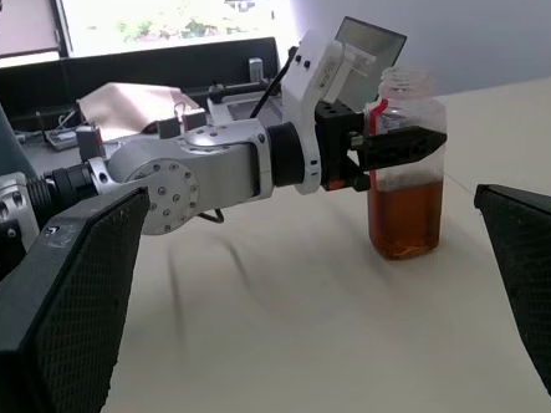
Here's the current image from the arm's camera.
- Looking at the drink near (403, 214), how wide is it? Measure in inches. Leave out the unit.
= 2.3
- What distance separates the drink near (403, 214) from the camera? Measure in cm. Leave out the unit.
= 39.9
